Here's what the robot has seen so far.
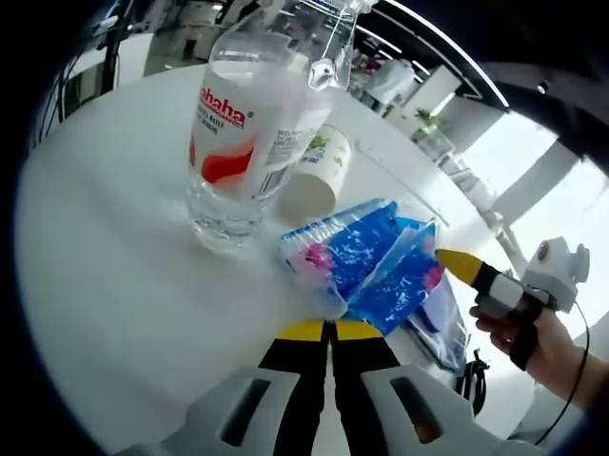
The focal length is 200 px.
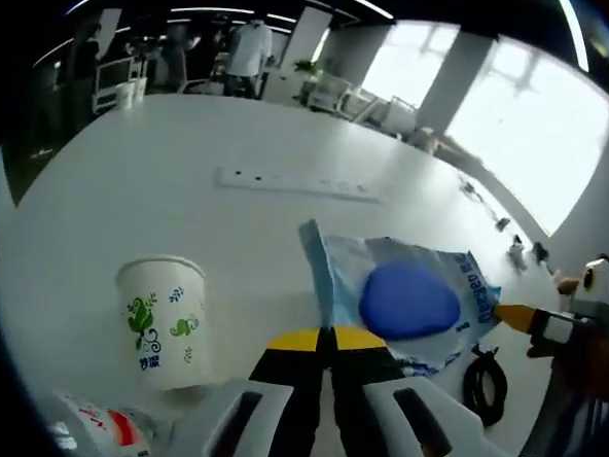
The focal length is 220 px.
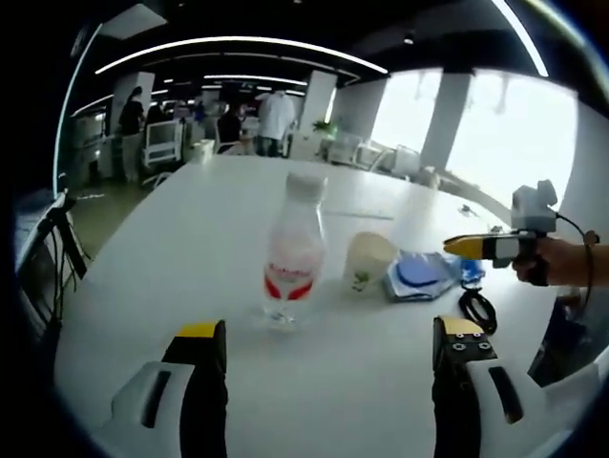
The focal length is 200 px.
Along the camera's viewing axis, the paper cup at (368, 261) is twenty-five centimetres out.
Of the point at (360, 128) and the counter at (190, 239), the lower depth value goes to the counter at (190, 239).
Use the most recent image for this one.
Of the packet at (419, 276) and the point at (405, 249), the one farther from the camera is the point at (405, 249).
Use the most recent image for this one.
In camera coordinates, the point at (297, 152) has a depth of three hundred two centimetres.
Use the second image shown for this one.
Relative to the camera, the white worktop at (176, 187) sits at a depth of twenty-six centimetres.
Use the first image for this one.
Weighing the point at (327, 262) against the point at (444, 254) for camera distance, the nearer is the point at (327, 262).
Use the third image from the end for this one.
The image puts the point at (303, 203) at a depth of seventeen centimetres.
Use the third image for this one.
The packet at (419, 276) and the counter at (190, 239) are forty-three centimetres apart.
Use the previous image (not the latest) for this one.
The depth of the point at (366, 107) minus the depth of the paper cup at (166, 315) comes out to one hundred thirty-one centimetres.
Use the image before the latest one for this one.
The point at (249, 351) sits fifteen centimetres from the camera.
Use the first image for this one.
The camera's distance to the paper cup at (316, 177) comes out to fifteen centimetres.
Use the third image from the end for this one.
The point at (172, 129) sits sixteen centimetres from the camera.
